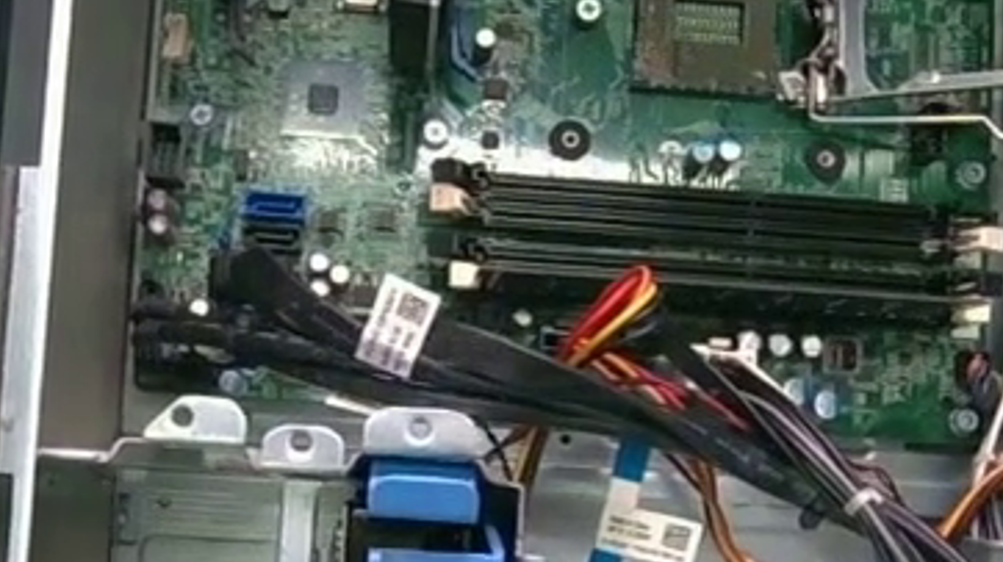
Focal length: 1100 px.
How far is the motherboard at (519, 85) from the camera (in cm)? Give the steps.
True span ≈ 23.2 cm
Endpoints: (153, 75), (973, 99)
Span in pixels = sqrt((973 - 153)^2 + (99 - 75)^2) = 820 px
Distance = focal length * true span / span in pixels = 1100 * 23.2 / 820 = 31.1 cm
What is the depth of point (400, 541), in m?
0.170
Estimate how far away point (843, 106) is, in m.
0.315
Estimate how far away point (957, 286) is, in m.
0.301
